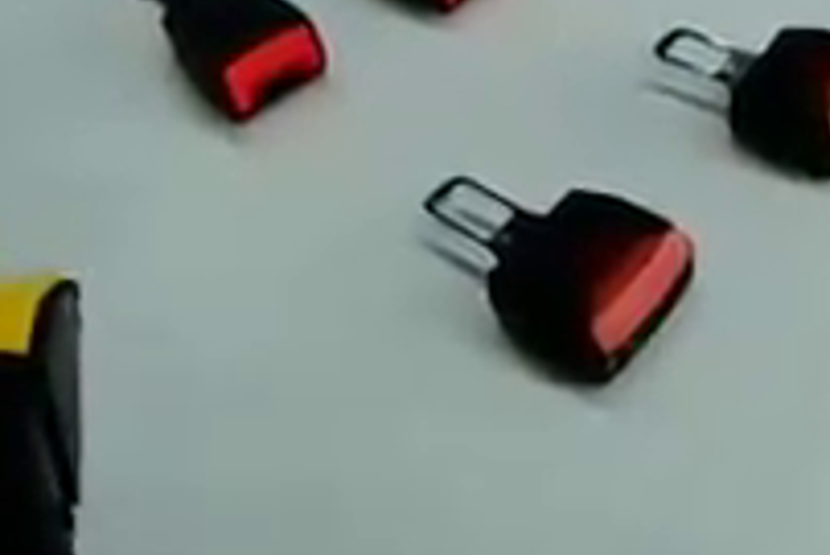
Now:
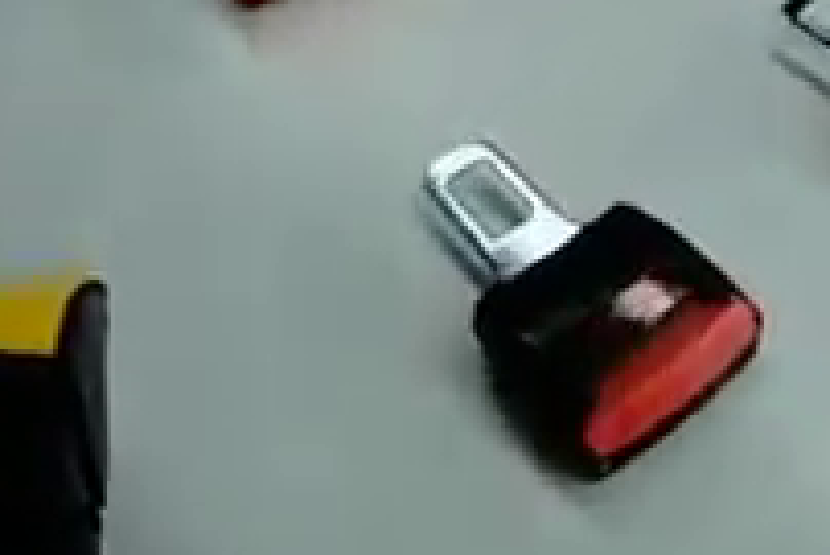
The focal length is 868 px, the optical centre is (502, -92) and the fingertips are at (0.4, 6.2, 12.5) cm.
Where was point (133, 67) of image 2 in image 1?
[142, 177]
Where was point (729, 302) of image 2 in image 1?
[672, 237]
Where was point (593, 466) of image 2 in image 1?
[601, 370]
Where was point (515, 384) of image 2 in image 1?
[528, 324]
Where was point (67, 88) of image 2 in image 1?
[91, 204]
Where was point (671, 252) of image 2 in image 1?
[623, 215]
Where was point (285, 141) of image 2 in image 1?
[295, 210]
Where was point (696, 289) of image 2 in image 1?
[641, 227]
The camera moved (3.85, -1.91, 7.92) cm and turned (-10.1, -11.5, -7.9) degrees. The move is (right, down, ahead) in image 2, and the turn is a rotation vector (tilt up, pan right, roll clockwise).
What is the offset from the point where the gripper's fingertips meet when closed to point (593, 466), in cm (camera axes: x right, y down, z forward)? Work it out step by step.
Same point in image 1: (601, 370)
Lens distortion: too large to triangulate
Depth ≈ 15.1 cm
Right of the camera ≈ 1.9 cm
Down from the camera ≈ 11.5 cm
From the fingertips = (right, down, depth) − fingertips = (1.9, 11.5, 15.1) − (0.4, 6.2, 12.5) = (1.5, 5.3, 2.6) cm
Is that point where the fingertips would close? no
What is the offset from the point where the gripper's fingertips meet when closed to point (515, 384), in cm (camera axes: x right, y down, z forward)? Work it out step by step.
Same point in image 1: (528, 324)
Lens distortion: significant, but it mostly cancels in the depth
With the camera's turn undone = (528, 324) rotated by (10.1, 11.5, 7.9) degrees = (653, 166)
Disparity in y = 166 − 384 = -218 px
Pixels from centre = 166 − (-92) = 258 px
Depth = (focal length × move down − pixels from centre × move ahead) ÷ disparity = (868 × (-1.91) − 258 × 7.92) ÷ (-218) = (-1657.88 − 2043.36) ÷ (-218) = -3701.24 ÷ (-218) = 17.0 cm
Right of the camera ≈ 0.3 cm
Down from the camera ≈ 10.4 cm
From the fingertips = (right, down, depth) − fingertips = (0.3, 10.4, 17.0) − (0.4, 6.2, 12.5) = (-0.1, 4.2, 4.5) cm
Is that point where the fingertips would close? no
